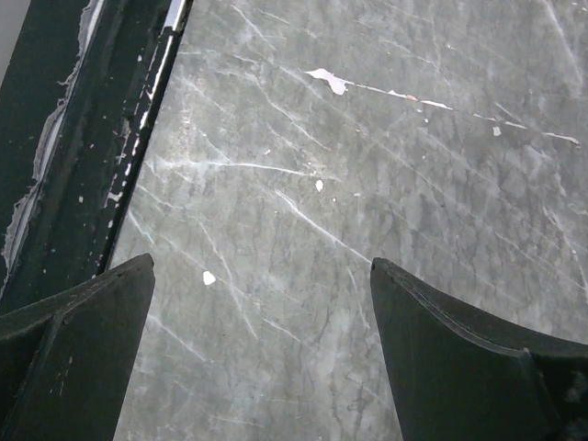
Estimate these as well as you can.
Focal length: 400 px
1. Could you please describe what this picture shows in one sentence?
Two dark gripper fingers reach in over a grey, marble-like surface with pale streaks and chips, with a worn black strip running along the left side.
2. The surface at (451, 27) is how far from the surface at (92, 304), in millimeters? Return JSON.
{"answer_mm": 331}
3. Let me check the distance from the black rail at (80, 156) to the surface at (510, 399). In millimeters, please. Return JSON.
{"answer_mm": 312}
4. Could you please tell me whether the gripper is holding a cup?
No, it isn't.
5. Find out if the surface at (328, 144) is farther than 190 millimeters from the camera
Return JSON.
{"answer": true}
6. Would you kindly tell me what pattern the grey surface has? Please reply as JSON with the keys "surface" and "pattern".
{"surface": "grey", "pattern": "marble-like with pale veins"}
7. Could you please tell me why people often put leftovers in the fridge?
The cold slows the growth of bacteria, so the food stays safe to eat for longer.
